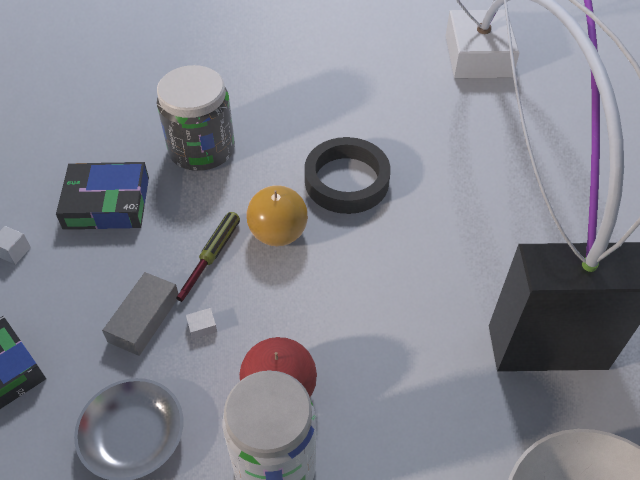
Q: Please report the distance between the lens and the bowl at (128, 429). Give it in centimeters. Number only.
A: 67.7
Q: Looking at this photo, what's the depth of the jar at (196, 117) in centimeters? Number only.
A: 81.3
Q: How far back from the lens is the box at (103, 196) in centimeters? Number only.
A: 81.9
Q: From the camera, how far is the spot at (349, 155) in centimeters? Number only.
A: 89.1
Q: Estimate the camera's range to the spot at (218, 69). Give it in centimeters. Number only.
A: 99.8
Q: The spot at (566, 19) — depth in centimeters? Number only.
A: 67.8
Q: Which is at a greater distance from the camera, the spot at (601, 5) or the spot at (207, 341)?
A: spot at (601, 5)
